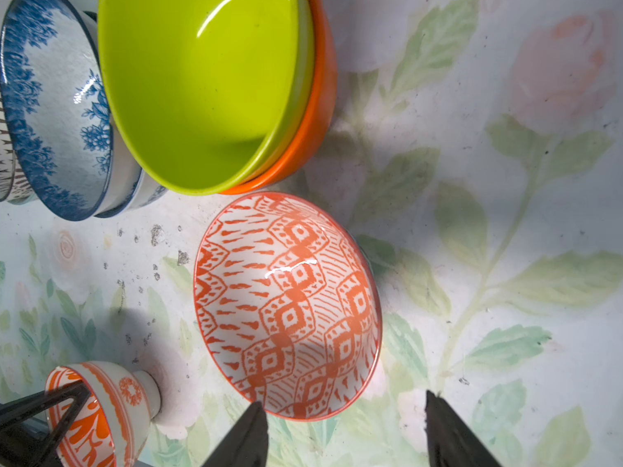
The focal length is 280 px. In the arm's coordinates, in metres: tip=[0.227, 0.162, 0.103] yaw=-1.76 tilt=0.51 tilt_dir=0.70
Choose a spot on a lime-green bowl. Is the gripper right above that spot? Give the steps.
Lime-green bowl: pixel (208, 63)
Where the gripper would land: (378, 349)
Error right in the picture ≈ -0.097 m
Error up in the picture ≈ 0.136 m
Picture right, in the arm's axes = (cos(yaw), sin(yaw)) = (cos(-1.76), sin(-1.76)) = (-0.188, -0.982)
Picture up, in the arm's axes = (-sin(yaw), cos(yaw)) = (0.982, -0.188)
Move = error right × picture right + error up × picture up = -0.097 × (-0.188, -0.982) + 0.136 × (0.982, -0.188) = (0.152, 0.070) m
New position = tip + move = (0.227, 0.162) + (0.152, 0.070) = (0.379, 0.232) m
Length of the move = √(0.152² + 0.070²) = 0.167 m
Lined up (within 0.02 m)? 0.167 ≥ 0.02, so no
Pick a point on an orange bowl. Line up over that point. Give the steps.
Orange bowl: pixel (304, 145)
Where the gripper would land: (378, 349)
Error right in the picture ≈ -0.035 m
Error up in the picture ≈ 0.091 m
Picture right, in the arm's axes = (cos(yaw), sin(yaw)) = (cos(-1.76), sin(-1.76)) = (-0.188, -0.982)
Picture up, in the arm's axes = (-sin(yaw), cos(yaw)) = (0.982, -0.188)
Move = error right × picture right + error up × picture up = -0.035 × (-0.188, -0.982) + 0.091 × (0.982, -0.188) = (0.096, 0.017) m
New position = tip + move = (0.227, 0.162) + (0.096, 0.017) = (0.323, 0.179) m
Length of the move = √(0.096² + 0.017²) = 0.097 m
Lined up before the move (within 0.02 m)? 0.097 ≥ 0.02, so no
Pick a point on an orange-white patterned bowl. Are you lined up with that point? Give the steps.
Orange-white patterned bowl: pixel (99, 450)
Where the gripper would land: (378, 349)
Error right in the picture ≈ -0.291 m
Error up in the picture ≈ -0.166 m
Picture right, in the arm's axes = (cos(yaw), sin(yaw)) = (cos(-1.76), sin(-1.76)) = (-0.188, -0.982)
Picture up, in the arm's axes = (-sin(yaw), cos(yaw)) = (0.982, -0.188)
Move = error right × picture right + error up × picture up = -0.291 × (-0.188, -0.982) + (-0.166) × (0.982, -0.188) = (-0.108, 0.317) m
New position = tip + move = (0.227, 0.162) + (-0.108, 0.317) = (0.119, 0.479) m
Length of the move = √((-0.108)² + 0.317²) = 0.335 m
Lined up (within 0.02 m)? 0.335 ≥ 0.02, so no
